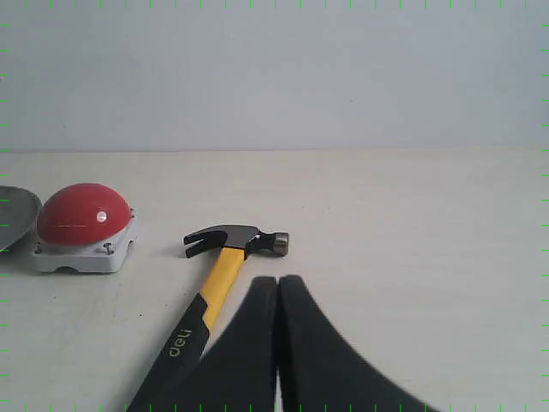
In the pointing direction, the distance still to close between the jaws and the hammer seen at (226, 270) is 25.0 centimetres.
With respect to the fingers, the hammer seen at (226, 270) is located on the left.
